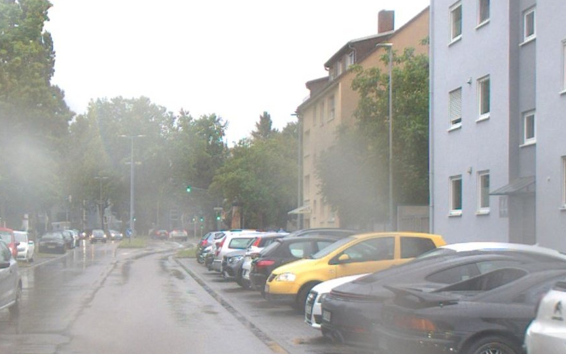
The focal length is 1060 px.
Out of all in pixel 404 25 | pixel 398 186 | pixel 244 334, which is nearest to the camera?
pixel 244 334

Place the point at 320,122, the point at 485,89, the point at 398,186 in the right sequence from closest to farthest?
the point at 485,89
the point at 398,186
the point at 320,122

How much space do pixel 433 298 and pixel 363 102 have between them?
35635 millimetres

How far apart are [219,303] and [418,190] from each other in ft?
74.2

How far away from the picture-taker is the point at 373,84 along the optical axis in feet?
150

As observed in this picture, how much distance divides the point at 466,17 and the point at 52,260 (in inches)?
1558

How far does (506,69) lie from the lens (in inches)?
1239

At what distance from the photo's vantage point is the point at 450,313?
392 inches

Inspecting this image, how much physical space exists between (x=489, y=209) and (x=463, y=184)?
2.62 m

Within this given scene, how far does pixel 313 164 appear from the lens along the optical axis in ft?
211

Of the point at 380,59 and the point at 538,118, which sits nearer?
the point at 538,118

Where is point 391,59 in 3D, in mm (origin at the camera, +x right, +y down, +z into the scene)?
(4597, -4772, 46314)

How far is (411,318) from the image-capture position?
10308mm

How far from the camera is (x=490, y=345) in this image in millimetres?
9989

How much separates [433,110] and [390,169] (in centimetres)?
547

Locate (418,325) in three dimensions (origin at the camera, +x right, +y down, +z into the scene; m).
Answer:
(1.26, 1.33, 10.05)

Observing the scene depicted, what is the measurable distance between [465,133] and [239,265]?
408 inches

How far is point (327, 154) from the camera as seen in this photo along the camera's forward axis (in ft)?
195

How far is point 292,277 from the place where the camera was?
2025 centimetres

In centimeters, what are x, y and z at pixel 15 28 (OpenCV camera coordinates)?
(-848, -451, 3307)

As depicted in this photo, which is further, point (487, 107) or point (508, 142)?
point (487, 107)

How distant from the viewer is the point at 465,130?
35.1 metres

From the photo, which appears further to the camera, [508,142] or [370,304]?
[508,142]
